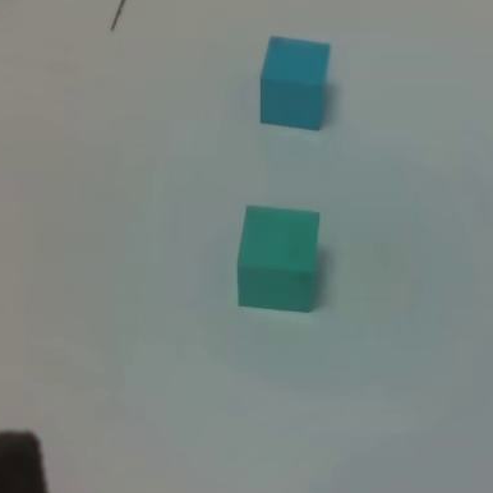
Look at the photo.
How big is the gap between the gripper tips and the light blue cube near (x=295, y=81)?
Roughly 38.9 centimetres.
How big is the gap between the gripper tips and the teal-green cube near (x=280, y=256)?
Roughly 28.1 centimetres.
